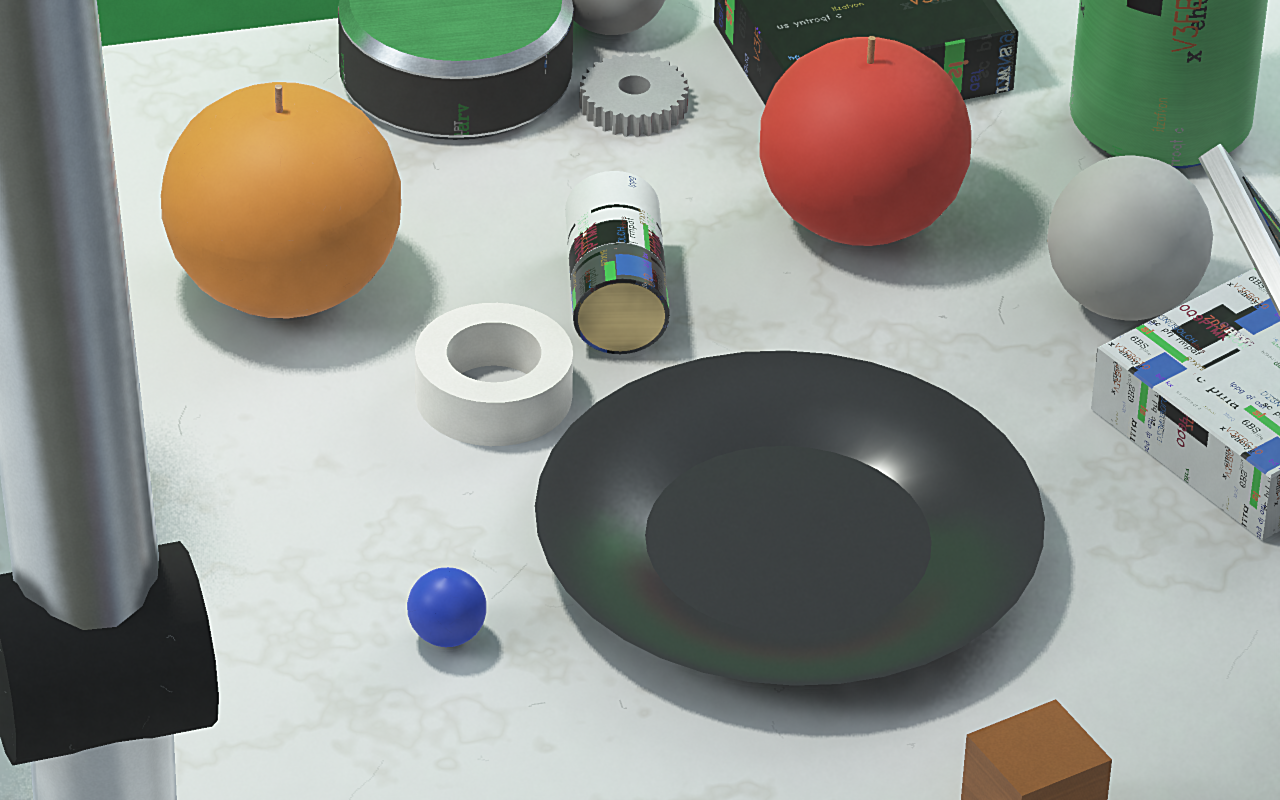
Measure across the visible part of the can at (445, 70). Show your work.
True size ≈ 8.3 cm
Edge pixels: (340, 70), (571, 70)
Size in pixels = 571 - 340 = 231 px
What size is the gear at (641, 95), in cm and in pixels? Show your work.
True size ≈ 3.9 cm
Edge pixels: (580, 95), (688, 95)
Size in pixels = 688 - 580 = 108 px
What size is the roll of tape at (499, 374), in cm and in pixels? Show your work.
True size ≈ 5.2 cm
Edge pixels: (415, 374), (572, 374)
Size in pixels = 572 - 415 = 157 px
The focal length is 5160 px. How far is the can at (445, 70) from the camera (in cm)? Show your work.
Distance from the camera = focal length × true size / size in pixels = 5160 × 8.3 / 231 = 185.4 cm
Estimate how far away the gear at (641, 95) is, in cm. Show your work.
Distance from the camera = focal length × true size / size in pixels = 5160 × 3.9 / 108 = 186.3 cm
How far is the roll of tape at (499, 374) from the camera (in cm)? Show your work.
Distance from the camera = focal length × true size / size in pixels = 5160 × 5.2 / 157 = 170.9 cm
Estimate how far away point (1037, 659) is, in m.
1.651
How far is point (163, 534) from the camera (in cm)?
168.7
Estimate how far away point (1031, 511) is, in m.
1.683
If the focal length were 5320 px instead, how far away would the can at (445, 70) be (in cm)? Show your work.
Distance from the camera = focal length × true size / size in pixels = 5320 × 8.3 / 231 = 191.2 cm
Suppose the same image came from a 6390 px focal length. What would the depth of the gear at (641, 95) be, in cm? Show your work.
Distance from the camera = focal length × true size / size in pixels = 6390 × 3.9 / 108 = 230.8 cm
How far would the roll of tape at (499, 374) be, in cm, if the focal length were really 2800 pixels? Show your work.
Distance from the camera = focal length × true size / size in pixels = 2800 × 5.2 / 157 = 92.7 cm
